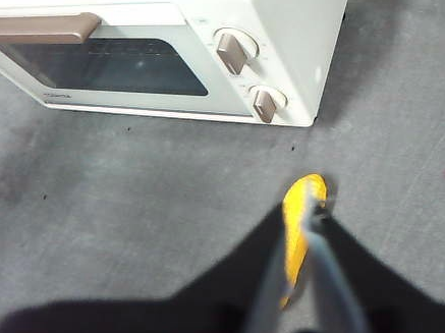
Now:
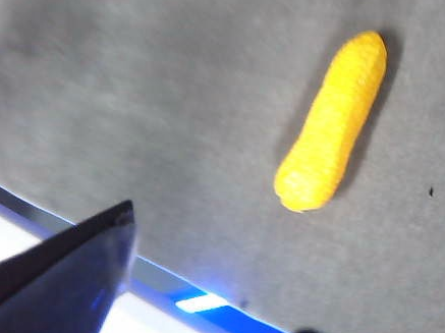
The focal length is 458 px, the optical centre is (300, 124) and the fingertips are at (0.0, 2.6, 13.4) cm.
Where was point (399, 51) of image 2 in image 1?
[335, 190]
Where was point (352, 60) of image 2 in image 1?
[300, 195]
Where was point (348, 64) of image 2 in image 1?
[297, 198]
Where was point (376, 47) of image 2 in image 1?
[318, 183]
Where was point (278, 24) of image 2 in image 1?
[243, 173]
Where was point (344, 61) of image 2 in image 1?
[294, 196]
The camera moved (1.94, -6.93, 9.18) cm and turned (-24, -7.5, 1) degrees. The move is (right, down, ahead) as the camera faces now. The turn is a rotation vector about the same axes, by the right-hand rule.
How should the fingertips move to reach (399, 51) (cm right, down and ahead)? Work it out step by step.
In image 1: (335, 190)
Lens distortion: small
Corrected for the turn = (335, 190) rotated by (24, 7.5, -1) degrees = (399, -8)
Parallax in y = -8 - 51 = -59 px
Pixels from centre = -8 - 124 = -132 px
Depth = (focal length · move down - pixels from centre · move ahead) / parallax = (458 · (-6.93) - (-132) · 9.18) / (-59) = (-3173.94 - (-1211.76)) / (-59) = -1962.18 / (-59) = 33.3 cm
Right of the camera = (x - centre x) · depth / focal length = (399 - 300) · 33.3 / 458 = 7.2 cm
Down from the camera = (y - centre y) · depth / focal length = (51 - 124) · 33.3 / 458 = -5.3 cm
From the fingertips = (right, down, depth) - fingertips = (7.2, -5.3, 33.3) - (0.0, 2.6, 13.4) = (7.2, -7.9, 19.9) cm
Between the fingers? no
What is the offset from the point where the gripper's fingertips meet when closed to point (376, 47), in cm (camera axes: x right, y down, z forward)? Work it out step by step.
In image 1: (318, 183)
Lens distortion: small
Corrected for the turn = (318, 183) rotated by (24, 7.5, -1) degrees = (381, -15)
Parallax in y = -15 - 47 = -62 px
Pixels from centre = -15 - 124 = -139 px
Depth = (focal length · move down - pixels from centre · move ahead) / parallax = (458 · (-6.93) - (-139) · 9.18) / (-62) = (-3173.94 - (-1276.02)) / (-62) = -1897.92 / (-62) = 30.6 cm
Right of the camera = (x - centre x) · depth / focal length = (376 - 300) · 30.6 / 458 = 5.1 cm
Down from the camera = (y - centre y) · depth / focal length = (47 - 124) · 30.6 / 458 = -5.1 cm
From the fingertips = (right, down, depth) - fingertips = (5.1, -5.1, 30.6) - (0.0, 2.6, 13.4) = (5.1, -7.7, 17.2) cm
Between the fingers? no
